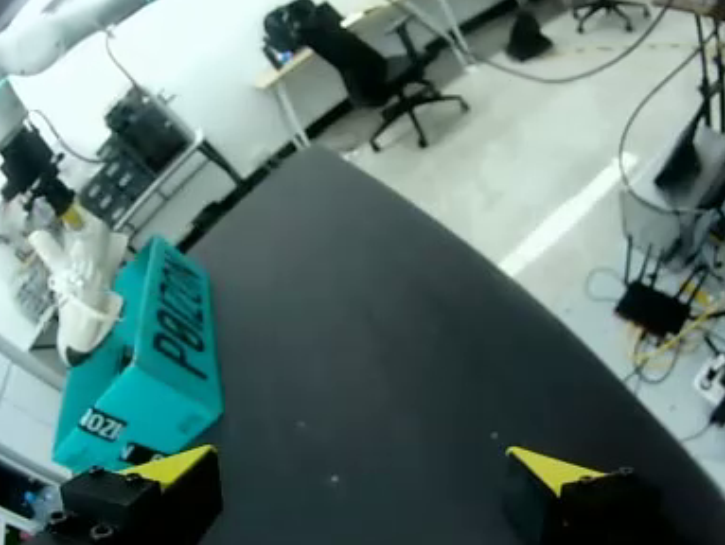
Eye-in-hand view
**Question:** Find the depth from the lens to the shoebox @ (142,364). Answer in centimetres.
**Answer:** 44.4

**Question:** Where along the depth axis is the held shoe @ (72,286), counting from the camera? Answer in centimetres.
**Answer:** 43.4

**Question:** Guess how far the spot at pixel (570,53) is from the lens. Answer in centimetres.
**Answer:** 211.8

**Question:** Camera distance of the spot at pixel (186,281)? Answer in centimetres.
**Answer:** 70.7

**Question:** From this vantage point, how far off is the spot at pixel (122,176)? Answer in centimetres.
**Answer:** 246.8

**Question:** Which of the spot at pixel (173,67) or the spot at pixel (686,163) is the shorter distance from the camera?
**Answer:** spot at pixel (686,163)

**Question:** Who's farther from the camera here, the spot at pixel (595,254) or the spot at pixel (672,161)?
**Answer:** spot at pixel (595,254)

